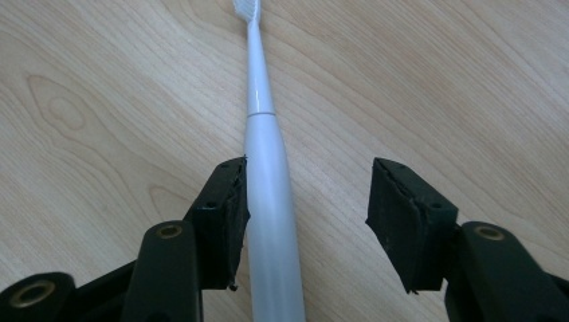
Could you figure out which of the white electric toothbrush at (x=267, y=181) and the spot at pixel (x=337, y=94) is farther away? the spot at pixel (x=337, y=94)
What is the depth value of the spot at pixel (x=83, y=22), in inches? approximately 6.9 in
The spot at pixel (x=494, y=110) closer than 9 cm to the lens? no
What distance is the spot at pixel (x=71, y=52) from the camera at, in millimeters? approximately 172 mm
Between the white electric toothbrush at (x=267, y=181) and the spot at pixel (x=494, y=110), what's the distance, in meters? approximately 0.148 m
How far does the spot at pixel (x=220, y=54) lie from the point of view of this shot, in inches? approximately 6.9 in
